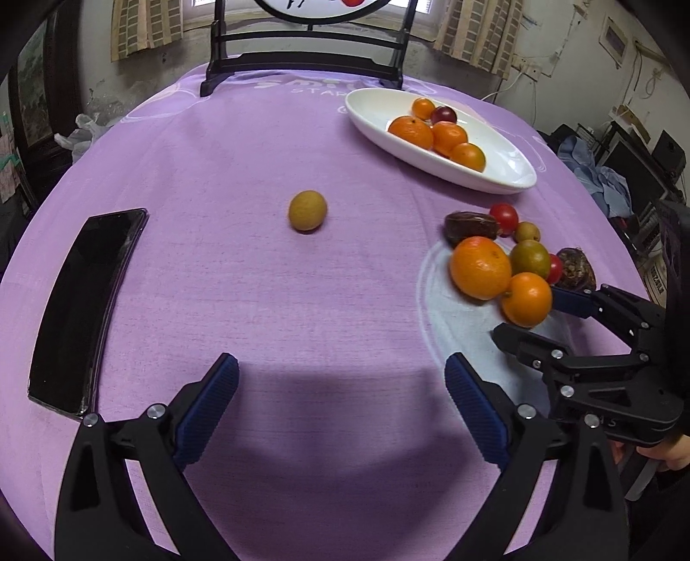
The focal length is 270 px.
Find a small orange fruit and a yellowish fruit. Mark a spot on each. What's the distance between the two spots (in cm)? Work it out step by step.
Small orange fruit: pixel (480, 267), depth ≈ 14.5 cm
Yellowish fruit: pixel (307, 209), depth ≈ 16.3 cm
Gap across the image ≈ 11.2 cm
Depth gap = 16.3 - 14.5 = 1.8 cm
Straight-line distance = √(gap across the image² + depth gap²) = √(11.2² + 1.8²) = 11.3 cm
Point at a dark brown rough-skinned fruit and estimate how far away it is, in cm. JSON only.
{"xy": [458, 225], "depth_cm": 17.1}
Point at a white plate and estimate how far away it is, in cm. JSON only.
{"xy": [372, 108], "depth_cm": 30.0}
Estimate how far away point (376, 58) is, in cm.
78.2
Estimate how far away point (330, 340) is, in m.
0.136
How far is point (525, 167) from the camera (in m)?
0.264
